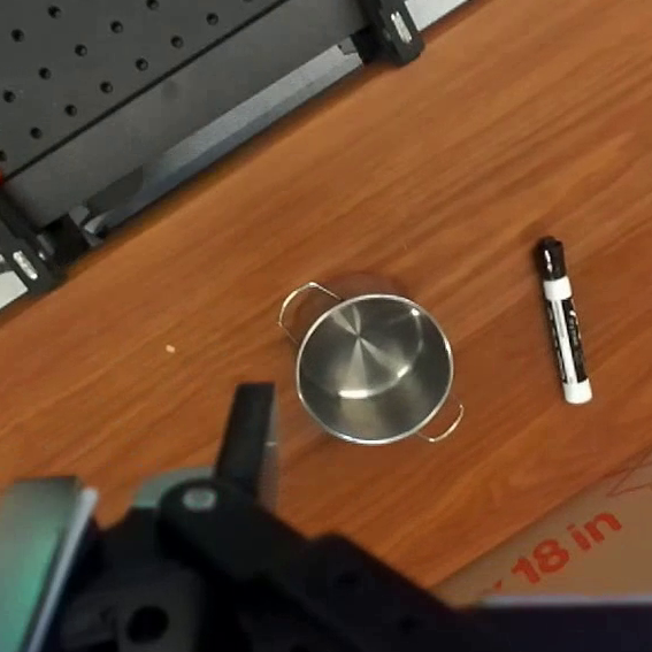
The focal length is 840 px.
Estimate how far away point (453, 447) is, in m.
0.601
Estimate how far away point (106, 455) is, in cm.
56.3
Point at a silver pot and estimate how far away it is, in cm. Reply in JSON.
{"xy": [374, 369], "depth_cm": 57.5}
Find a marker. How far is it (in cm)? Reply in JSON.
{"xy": [565, 322], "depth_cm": 58.3}
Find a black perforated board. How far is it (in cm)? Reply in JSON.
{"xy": [112, 1], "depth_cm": 50.6}
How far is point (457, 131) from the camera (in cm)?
55.1
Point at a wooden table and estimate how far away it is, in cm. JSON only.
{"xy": [434, 194], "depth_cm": 56.0}
